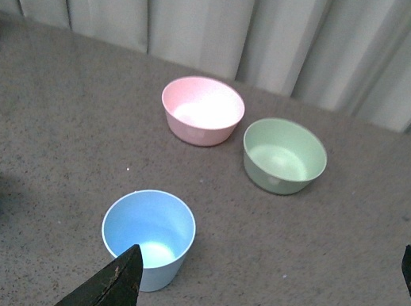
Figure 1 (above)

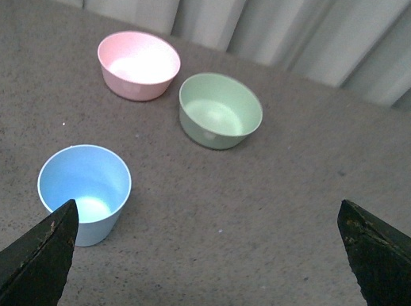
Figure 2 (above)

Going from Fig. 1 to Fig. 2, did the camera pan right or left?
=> Right
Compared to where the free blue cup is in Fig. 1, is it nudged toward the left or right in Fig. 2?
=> Left
